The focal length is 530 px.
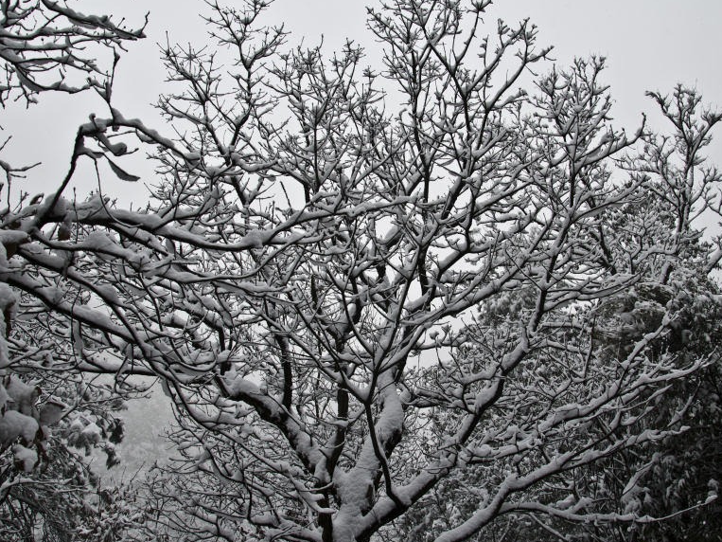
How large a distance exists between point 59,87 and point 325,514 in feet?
13.0

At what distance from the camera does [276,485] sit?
18.3 feet

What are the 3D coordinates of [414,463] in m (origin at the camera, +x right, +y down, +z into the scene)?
(0.94, 3.30, 9.22)

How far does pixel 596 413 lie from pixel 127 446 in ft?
174

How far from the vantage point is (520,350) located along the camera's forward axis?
15.7 feet

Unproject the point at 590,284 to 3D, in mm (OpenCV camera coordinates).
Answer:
(2695, 159, 6111)

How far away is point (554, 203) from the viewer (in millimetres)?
5406

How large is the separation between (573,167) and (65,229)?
13.6 feet

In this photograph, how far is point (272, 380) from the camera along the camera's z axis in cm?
673

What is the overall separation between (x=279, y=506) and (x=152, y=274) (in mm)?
5884

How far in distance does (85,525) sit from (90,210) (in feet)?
30.8

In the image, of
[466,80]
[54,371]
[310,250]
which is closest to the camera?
[54,371]

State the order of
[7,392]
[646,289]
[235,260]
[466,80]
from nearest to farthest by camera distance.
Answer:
[7,392], [235,260], [466,80], [646,289]

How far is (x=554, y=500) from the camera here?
966 cm

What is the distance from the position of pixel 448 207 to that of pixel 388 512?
314 cm

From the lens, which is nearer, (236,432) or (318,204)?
(318,204)

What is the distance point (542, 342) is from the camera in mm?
5684

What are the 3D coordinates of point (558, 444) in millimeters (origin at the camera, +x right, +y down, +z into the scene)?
(2813, 2459, 7499)

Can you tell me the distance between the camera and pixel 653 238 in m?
9.25

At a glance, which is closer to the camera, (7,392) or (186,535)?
(7,392)

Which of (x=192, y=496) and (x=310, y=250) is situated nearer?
(x=310, y=250)

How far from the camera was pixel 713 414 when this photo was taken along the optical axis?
6.67 metres

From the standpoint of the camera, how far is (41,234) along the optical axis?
2.73 metres
